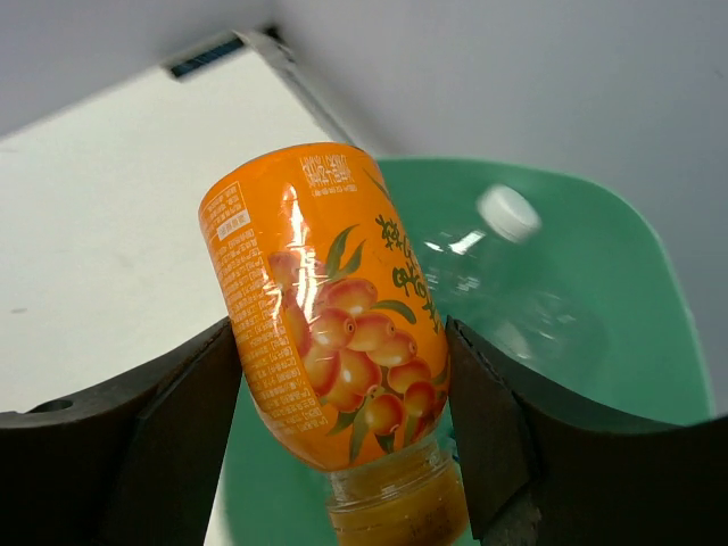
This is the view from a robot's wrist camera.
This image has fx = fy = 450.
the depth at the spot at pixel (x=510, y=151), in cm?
about 39.0 cm

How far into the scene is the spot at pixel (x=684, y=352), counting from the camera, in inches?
about 7.8 in

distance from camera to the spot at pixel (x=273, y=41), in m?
about 0.625 m

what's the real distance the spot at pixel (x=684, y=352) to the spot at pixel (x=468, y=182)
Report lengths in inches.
about 5.1 in

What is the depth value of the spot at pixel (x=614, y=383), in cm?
about 24.2 cm

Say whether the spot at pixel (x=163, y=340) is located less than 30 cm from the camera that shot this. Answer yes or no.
no

